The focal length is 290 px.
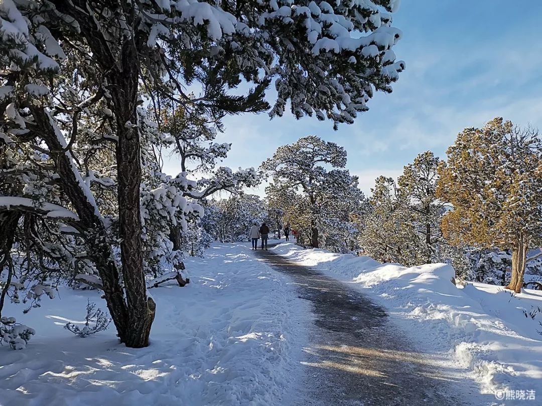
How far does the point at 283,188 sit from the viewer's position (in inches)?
848

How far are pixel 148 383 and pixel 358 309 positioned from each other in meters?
4.79

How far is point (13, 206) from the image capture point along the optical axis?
12.7ft

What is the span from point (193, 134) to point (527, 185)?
14.6 meters

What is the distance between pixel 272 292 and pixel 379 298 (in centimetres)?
289

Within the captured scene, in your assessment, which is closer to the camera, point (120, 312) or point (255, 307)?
point (120, 312)

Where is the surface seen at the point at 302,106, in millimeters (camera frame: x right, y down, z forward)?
(493, -1501, 4473)

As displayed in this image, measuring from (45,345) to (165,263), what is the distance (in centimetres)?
841

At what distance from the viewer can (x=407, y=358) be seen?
4.32 metres

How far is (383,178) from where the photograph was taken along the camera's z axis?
25.0 metres

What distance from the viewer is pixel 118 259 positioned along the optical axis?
22.4 feet

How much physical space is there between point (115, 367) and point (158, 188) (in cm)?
283

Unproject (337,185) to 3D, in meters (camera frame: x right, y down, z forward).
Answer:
(4.89, -1.31, 21.27)

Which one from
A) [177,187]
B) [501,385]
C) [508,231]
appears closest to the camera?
[501,385]

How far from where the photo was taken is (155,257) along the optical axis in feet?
18.4

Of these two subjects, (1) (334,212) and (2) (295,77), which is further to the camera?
(1) (334,212)

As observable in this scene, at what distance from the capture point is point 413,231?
2066 cm

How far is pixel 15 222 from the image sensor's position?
172 inches

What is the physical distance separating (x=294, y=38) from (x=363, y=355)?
4477 mm

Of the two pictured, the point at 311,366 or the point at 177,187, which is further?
the point at 177,187

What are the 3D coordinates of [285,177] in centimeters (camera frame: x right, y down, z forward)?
(111, -191, 2177)

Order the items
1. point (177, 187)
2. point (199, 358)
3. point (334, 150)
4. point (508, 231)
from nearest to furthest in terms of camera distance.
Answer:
point (199, 358), point (177, 187), point (508, 231), point (334, 150)

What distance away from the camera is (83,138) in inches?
228
